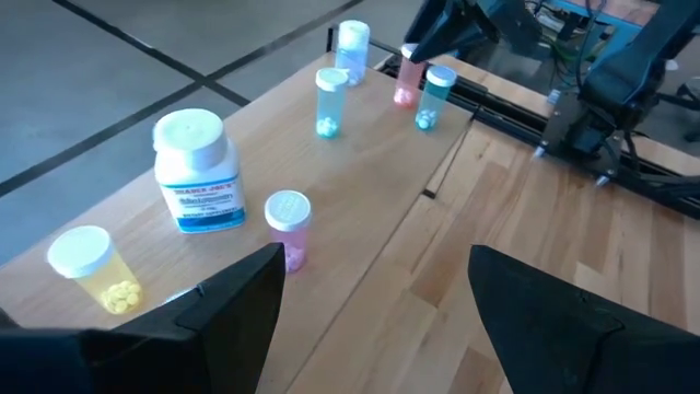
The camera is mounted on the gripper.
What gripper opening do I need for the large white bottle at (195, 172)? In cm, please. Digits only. 5.0
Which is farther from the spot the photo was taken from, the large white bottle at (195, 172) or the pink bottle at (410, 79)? pink bottle
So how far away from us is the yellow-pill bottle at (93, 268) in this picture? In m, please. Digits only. 0.176
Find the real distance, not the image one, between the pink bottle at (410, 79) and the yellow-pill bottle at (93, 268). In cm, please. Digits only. 33.9
